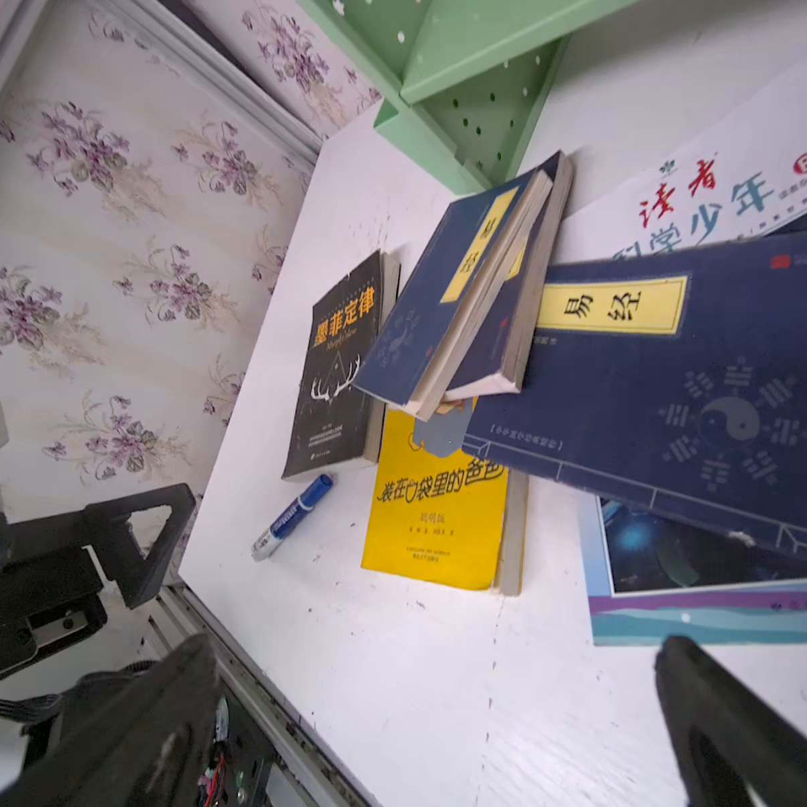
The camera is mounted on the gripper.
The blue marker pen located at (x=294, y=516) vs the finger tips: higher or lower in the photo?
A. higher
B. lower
A
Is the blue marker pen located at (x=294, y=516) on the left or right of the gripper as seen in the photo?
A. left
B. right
A
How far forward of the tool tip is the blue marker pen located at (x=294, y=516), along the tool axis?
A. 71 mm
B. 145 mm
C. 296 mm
C
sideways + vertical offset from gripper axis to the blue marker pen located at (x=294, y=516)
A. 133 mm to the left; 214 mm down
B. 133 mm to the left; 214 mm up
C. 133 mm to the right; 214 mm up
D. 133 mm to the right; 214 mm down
A
